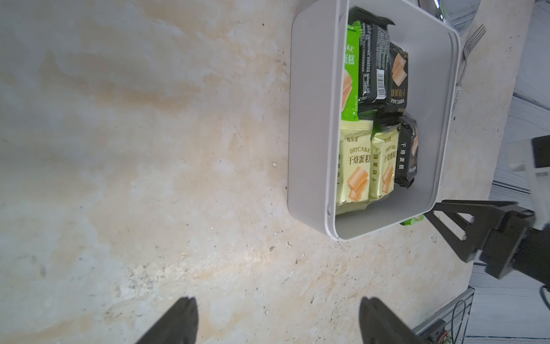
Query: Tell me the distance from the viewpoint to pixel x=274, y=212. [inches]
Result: 8.3
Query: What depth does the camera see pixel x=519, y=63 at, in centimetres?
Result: 53.3
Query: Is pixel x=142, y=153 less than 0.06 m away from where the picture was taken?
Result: no
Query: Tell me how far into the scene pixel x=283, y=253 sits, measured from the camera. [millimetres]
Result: 227
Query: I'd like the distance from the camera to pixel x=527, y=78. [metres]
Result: 0.543
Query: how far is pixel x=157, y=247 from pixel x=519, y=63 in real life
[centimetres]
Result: 80.6
